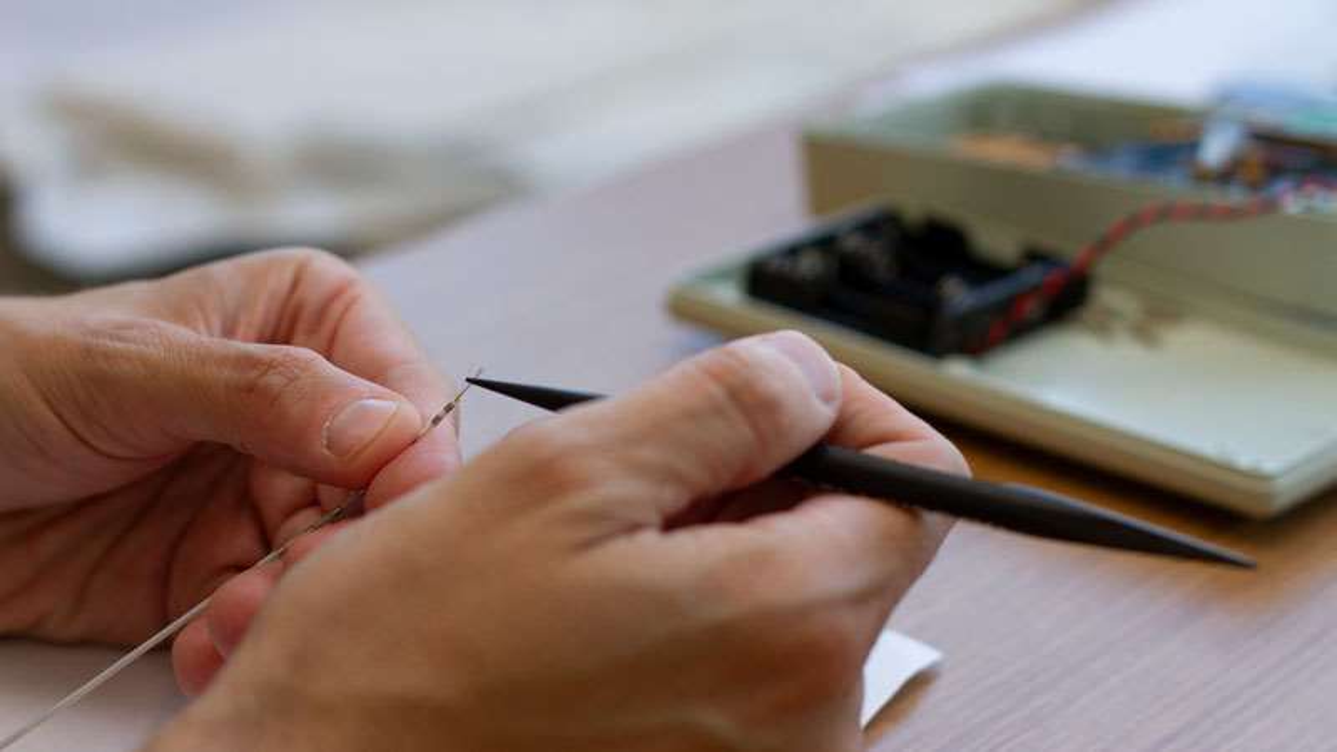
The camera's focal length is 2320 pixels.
Input: Next: overall length of the black pointed tool. Give it in cm. Leave out the unit.
Output: 14.5
Input: Camera-to-black pointed tool range? Give it in cm. Leave out the unit.
Output: 42.2
